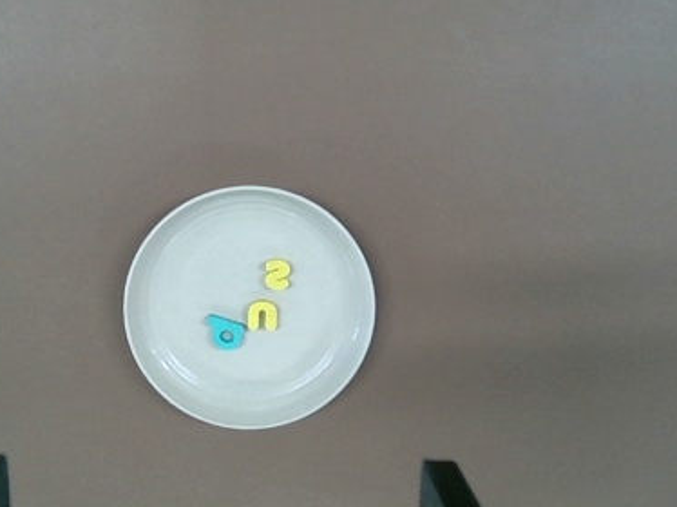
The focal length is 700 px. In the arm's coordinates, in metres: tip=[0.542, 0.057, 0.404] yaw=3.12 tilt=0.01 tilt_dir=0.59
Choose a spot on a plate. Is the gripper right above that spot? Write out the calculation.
Plate: at (248, 312)
Where the gripper would land: (251, 234)
Error right in the image ≈ -0.003 m
Error up in the image ≈ -0.064 m
Image right, in the arm's axes = (cos(yaw), sin(yaw)) = (cos(3.12), sin(3.12)) = (-1.000, 0.022)
Image up, in the arm's axes = (-sin(yaw), cos(yaw)) = (-0.022, -1.000)
Move = error right × image right + error up × image up = -0.003 × (-1.000, 0.022) + (-0.064) × (-0.022, -1.000) = (0.004, 0.064) m
Goal = tip + move = (0.542, 0.057) + (0.004, 0.064) = (0.546, 0.121) m
Length of the move = √(0.004² + 0.064²) = 0.064 m
Lined up (within 0.02 m)? 0.064 ≥ 0.02, so no
